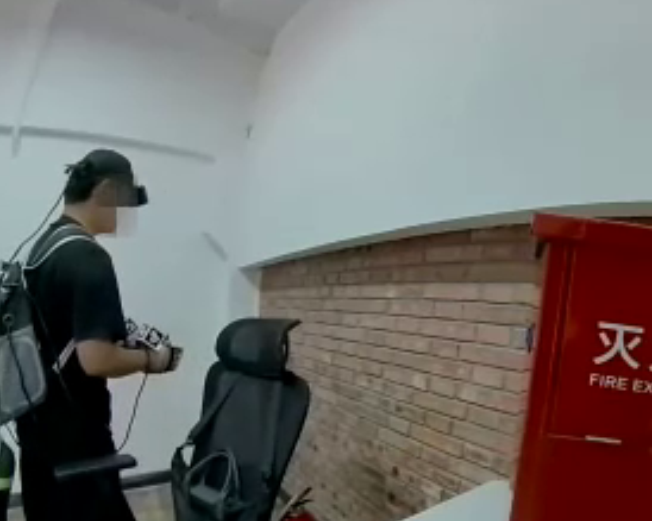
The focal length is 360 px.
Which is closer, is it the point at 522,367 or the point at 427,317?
the point at 522,367

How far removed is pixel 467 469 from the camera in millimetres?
850

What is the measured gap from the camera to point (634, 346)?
0.25 metres

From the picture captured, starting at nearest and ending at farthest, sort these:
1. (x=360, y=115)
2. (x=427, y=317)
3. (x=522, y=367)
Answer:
(x=522, y=367) < (x=427, y=317) < (x=360, y=115)

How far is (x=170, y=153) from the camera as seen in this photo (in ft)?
8.29

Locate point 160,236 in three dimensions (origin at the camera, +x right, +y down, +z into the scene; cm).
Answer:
(-104.8, -18.4, 244.7)

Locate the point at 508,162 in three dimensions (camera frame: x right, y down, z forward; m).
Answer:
(0.402, -0.252, 0.798)

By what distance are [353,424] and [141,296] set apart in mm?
1639

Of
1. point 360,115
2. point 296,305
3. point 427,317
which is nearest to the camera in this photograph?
point 427,317

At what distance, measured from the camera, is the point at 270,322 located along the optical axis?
3.443ft

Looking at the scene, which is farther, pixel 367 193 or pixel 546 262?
pixel 367 193

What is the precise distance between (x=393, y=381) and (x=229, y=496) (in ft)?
2.15

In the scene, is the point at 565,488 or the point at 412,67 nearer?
the point at 565,488

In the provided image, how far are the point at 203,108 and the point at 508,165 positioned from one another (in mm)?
2381

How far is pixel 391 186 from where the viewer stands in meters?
1.19

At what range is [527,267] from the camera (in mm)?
834

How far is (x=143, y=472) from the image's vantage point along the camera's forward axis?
214.4cm

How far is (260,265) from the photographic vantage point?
2.34m

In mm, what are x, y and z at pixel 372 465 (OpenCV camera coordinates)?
(140, 780, 1245)

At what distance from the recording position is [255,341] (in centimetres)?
104.4

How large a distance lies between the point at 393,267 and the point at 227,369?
66.3 cm

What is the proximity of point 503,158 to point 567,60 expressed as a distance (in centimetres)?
27.6

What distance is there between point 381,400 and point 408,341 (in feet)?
0.87
